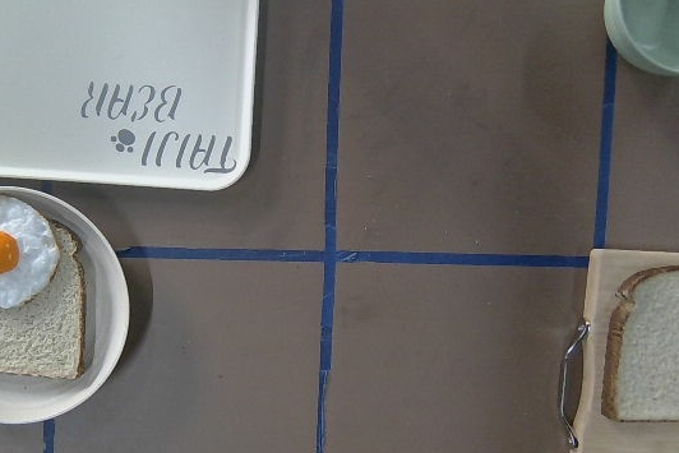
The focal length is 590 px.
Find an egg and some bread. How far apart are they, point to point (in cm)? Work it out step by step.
Egg: pixel (1, 246), depth ≈ 47.5 cm
Bread: pixel (645, 357), depth ≈ 50.6 cm
Difference in the image plane ≈ 54.6 cm
Depth difference = 50.6 - 47.5 = 3.1 cm
Total distance = √(difference in the image plane² + depth difference²) = √(54.6² + 3.1²) = 54.7 cm
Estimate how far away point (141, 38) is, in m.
0.494
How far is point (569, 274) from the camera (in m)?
0.523
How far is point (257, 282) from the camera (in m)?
0.517
